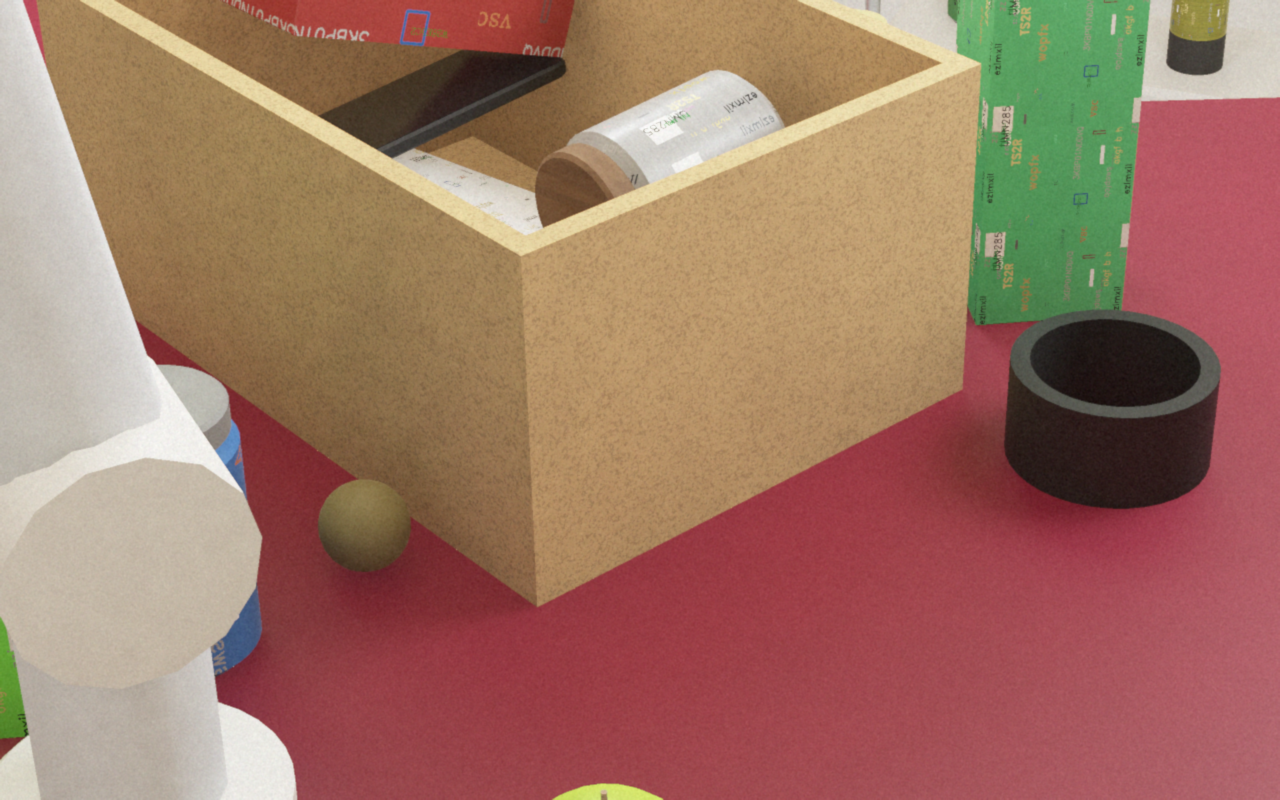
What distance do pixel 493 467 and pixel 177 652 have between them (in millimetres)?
241

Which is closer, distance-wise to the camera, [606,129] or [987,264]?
[606,129]

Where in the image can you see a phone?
(441, 98)

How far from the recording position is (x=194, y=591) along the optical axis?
875mm

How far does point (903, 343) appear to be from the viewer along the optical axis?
1208 millimetres

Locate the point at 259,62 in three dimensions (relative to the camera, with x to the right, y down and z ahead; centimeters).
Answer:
(-19.8, -17.5, 136.4)

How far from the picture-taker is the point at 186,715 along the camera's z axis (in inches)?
36.29

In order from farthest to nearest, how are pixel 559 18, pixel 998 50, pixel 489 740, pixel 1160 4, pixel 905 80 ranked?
1. pixel 1160 4
2. pixel 559 18
3. pixel 998 50
4. pixel 905 80
5. pixel 489 740

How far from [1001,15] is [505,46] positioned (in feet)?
0.839

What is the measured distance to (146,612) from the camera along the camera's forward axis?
870 millimetres

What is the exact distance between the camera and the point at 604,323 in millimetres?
1068

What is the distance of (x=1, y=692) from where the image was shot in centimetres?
103.1

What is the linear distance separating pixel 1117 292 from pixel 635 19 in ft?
0.911

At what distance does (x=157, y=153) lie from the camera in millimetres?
1234

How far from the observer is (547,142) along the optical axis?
1428 mm

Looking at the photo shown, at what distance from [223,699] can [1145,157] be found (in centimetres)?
64.8

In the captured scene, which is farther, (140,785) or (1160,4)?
(1160,4)

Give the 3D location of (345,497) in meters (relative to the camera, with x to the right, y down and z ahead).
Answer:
(-0.125, 0.041, 1.116)
